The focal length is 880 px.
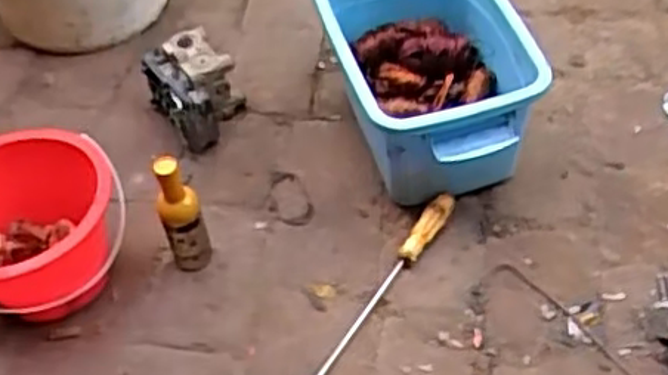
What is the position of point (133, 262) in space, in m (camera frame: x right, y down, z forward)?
(-0.217, 0.081, 0.981)

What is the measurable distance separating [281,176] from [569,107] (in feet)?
1.16

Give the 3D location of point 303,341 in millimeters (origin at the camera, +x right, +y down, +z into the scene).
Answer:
(-30, 157, 904)

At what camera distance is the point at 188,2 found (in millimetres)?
1313

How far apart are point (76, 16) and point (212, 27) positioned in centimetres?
18.0

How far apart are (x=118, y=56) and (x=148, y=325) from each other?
1.386 ft

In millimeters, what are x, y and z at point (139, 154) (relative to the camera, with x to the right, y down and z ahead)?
(-237, -41, 1102)

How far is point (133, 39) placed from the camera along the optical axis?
48.41 inches

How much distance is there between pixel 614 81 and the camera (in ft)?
3.49

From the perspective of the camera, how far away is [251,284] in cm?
96.1

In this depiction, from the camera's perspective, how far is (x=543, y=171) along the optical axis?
3.264 feet

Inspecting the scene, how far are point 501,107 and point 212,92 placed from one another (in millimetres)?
378

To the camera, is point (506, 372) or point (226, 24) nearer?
point (506, 372)

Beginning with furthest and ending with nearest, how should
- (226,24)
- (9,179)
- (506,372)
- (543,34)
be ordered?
1. (226,24)
2. (543,34)
3. (9,179)
4. (506,372)

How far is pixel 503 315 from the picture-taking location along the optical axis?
0.89 metres

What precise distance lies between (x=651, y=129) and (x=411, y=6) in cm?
31.5

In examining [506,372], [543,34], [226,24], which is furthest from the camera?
[226,24]

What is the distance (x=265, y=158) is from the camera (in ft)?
3.50

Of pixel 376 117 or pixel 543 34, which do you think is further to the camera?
pixel 543 34

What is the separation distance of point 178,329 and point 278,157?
0.815 ft

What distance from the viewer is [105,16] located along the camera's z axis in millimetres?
1231

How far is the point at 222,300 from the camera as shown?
0.95 m

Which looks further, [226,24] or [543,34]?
[226,24]
